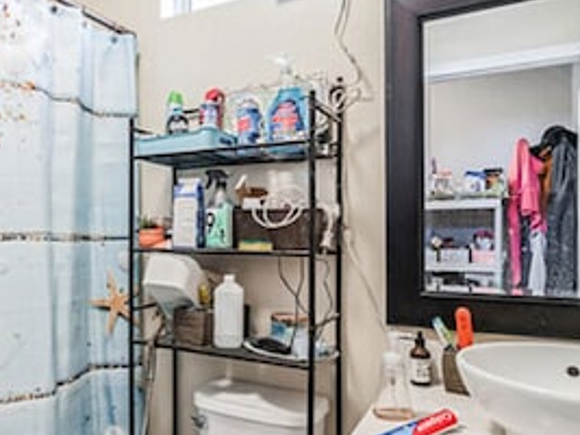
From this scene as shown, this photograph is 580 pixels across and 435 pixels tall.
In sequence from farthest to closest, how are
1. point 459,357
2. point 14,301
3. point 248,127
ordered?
1. point 248,127
2. point 14,301
3. point 459,357

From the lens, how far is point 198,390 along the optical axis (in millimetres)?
1499

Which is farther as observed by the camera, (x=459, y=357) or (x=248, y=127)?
(x=248, y=127)

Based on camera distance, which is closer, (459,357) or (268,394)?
(459,357)

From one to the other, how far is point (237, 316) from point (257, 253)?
0.66 ft

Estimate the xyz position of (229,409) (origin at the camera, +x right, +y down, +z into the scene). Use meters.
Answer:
(-0.19, 0.55, 1.37)

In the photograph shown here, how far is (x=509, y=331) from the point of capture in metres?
1.31

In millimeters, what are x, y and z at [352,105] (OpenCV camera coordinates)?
(157, -317, 1481)

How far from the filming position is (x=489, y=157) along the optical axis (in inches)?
53.3

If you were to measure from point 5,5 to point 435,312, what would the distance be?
143 centimetres

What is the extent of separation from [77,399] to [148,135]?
86 centimetres

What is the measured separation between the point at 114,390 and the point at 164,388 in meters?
0.20

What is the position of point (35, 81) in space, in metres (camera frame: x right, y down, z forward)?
(-0.74, -0.39, 1.32)

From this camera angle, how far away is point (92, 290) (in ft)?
4.88

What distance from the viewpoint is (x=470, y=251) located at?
1354mm

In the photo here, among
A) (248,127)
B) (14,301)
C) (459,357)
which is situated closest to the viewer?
(459,357)

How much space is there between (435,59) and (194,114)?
729 mm

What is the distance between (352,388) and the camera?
1.45 m

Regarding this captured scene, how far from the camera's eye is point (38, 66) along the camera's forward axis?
1333 mm

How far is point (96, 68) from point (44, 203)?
0.52 metres

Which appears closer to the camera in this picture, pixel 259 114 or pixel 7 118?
pixel 7 118

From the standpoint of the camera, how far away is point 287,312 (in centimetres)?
151

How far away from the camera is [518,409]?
0.87 m
